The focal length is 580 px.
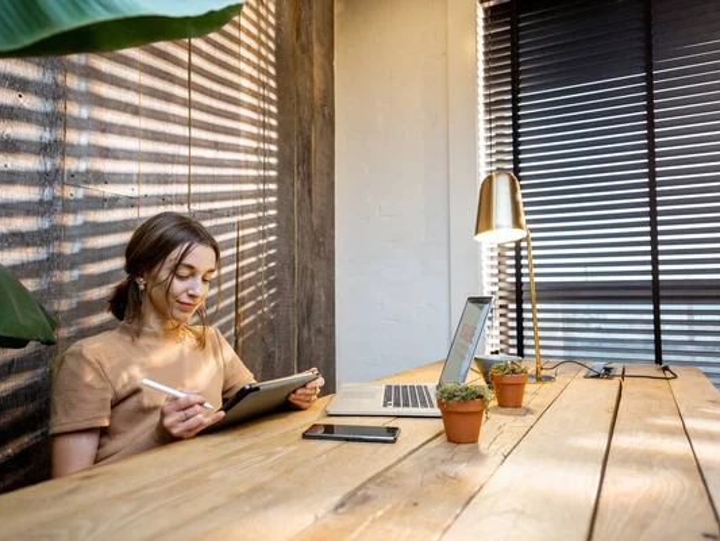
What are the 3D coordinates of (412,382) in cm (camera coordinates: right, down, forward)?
(17, 36, 189)

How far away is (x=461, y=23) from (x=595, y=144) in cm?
92

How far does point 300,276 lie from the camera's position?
2.97 meters

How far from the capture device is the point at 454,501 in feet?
2.46

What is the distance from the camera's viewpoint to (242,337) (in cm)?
248

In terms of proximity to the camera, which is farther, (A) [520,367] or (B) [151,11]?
(A) [520,367]

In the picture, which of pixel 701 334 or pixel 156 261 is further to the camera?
pixel 701 334

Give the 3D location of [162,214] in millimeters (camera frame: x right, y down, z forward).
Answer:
(-524, -149, 1547)

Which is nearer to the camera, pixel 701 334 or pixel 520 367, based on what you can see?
pixel 520 367

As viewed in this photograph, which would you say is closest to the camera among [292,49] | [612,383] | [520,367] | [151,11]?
[151,11]

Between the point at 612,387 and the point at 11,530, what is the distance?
163 cm

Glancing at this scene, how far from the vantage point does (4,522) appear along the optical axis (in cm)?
68

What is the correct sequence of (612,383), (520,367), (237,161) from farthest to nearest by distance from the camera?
(237,161), (612,383), (520,367)

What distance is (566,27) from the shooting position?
9.49 feet

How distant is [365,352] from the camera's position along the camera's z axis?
3.23m

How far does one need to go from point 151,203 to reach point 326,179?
1366 mm

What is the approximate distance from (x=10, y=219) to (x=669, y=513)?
5.11 feet

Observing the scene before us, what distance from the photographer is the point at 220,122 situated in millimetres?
2386

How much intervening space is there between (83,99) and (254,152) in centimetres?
94

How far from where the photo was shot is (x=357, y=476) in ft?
2.82

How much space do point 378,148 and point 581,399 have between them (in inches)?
78.5

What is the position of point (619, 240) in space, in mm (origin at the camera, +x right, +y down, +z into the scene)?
(1240, -145, 2765)

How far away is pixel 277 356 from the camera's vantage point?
9.05 feet
